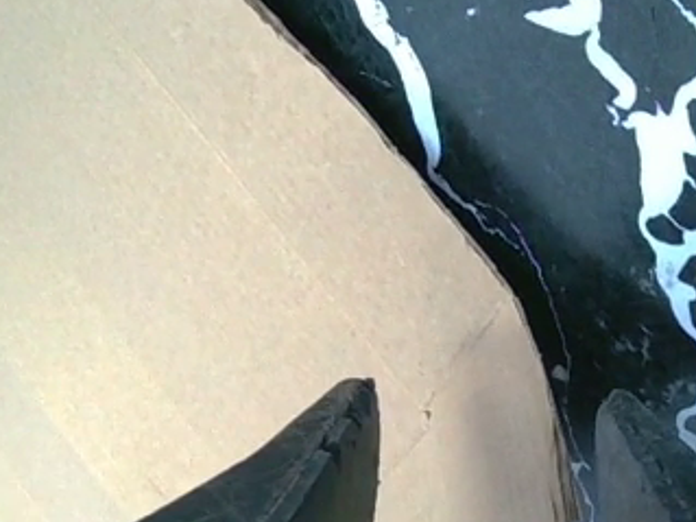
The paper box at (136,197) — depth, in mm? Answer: About 248 millimetres
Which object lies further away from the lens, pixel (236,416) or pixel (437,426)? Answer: Pixel (236,416)
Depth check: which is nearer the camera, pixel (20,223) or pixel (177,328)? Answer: Pixel (177,328)
